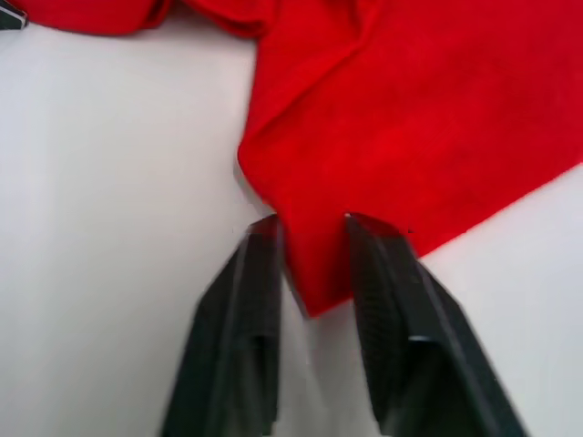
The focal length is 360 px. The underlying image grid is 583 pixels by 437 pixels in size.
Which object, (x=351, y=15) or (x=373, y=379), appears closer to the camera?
(x=373, y=379)

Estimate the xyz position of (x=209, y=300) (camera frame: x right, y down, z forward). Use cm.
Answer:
(-1.5, 1.6, 6.7)

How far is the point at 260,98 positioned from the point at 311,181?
35 mm

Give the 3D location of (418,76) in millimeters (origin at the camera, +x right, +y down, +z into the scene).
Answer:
(45, -49, 125)

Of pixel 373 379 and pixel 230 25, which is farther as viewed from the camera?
pixel 230 25

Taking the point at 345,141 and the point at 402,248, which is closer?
the point at 402,248

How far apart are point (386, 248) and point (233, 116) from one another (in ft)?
0.243

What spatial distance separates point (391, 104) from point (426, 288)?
77 mm

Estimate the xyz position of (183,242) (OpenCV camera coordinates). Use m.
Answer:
(-0.031, 0.008, 0.102)

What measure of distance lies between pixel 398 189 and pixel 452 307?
0.172ft

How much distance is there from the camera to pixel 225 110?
0.122 meters

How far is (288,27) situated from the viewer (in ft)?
0.423

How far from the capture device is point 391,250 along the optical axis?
71 mm

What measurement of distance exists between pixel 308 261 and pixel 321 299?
0.42 inches

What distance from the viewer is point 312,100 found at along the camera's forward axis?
12.0 cm

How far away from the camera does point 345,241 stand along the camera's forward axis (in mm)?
99

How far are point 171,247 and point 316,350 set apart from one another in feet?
0.160

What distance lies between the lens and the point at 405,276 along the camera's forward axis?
0.066 metres

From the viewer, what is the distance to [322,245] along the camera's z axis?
0.323 ft

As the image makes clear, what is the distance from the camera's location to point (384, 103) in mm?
121

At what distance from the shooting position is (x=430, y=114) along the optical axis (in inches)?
4.75
